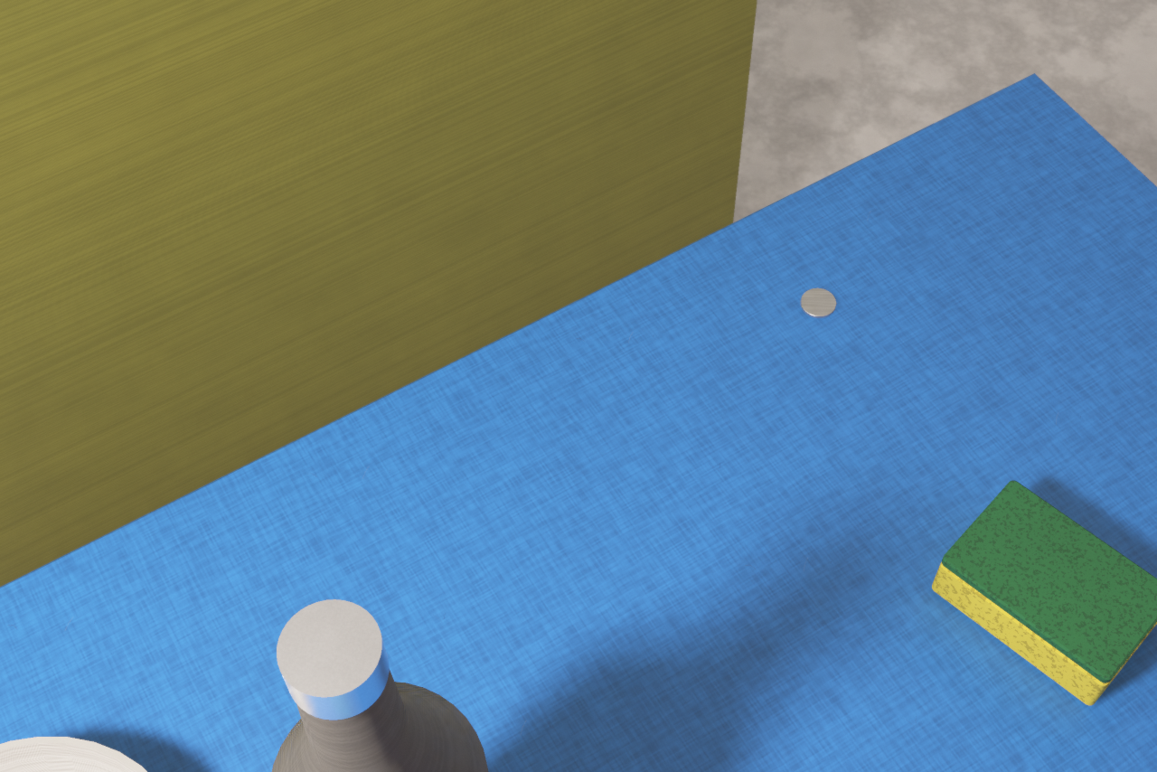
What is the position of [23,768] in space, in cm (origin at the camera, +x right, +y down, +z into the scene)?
(-24.8, 17.1, 69.1)

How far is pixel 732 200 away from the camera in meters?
1.47

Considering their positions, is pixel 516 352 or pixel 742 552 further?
pixel 516 352

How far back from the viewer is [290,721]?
74.4 centimetres

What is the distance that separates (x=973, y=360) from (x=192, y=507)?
0.43 meters

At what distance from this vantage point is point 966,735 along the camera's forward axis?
28.96 inches

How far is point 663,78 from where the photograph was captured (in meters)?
1.27

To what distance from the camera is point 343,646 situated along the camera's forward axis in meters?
0.44

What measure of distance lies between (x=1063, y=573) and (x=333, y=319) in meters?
0.70

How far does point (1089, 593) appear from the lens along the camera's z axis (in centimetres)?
73.8

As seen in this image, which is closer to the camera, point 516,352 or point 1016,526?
point 1016,526

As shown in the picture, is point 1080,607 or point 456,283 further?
point 456,283

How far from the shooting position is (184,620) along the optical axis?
0.77 meters

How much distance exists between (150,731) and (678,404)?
318mm

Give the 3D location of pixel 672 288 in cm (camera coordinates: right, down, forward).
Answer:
(5.4, -5.6, 88.4)

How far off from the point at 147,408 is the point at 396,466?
0.47 m

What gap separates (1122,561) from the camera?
747mm

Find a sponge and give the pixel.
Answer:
(1049, 591)
